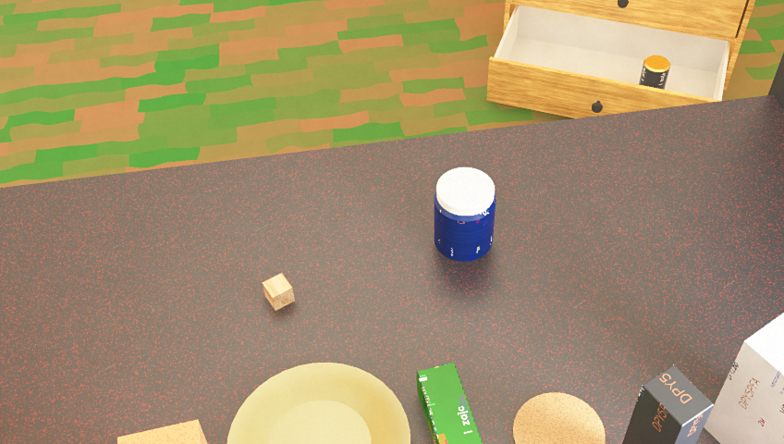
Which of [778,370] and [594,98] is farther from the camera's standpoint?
[594,98]

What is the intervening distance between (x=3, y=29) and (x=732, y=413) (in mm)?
2422

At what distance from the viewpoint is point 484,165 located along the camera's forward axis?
1.23 meters

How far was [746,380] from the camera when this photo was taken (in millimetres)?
863

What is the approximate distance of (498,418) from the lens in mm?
978

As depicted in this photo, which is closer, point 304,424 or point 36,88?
point 304,424

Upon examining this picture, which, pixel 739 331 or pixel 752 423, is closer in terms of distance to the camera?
pixel 752 423

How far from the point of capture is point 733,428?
0.92 m

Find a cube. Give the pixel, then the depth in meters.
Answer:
(278,291), 1.068 meters

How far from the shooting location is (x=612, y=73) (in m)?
2.40

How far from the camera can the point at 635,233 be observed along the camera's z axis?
1.15 metres

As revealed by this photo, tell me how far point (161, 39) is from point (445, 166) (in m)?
1.61

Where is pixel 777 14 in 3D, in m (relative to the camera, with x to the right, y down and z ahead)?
(1.109, -0.598, 2.578)

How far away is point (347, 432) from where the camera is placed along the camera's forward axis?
0.97 meters

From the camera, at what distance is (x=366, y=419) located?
38.46 inches

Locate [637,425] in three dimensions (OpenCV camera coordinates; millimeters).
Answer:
(227, 188, 827)

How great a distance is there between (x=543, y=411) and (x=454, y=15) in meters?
1.84

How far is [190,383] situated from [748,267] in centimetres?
68.5
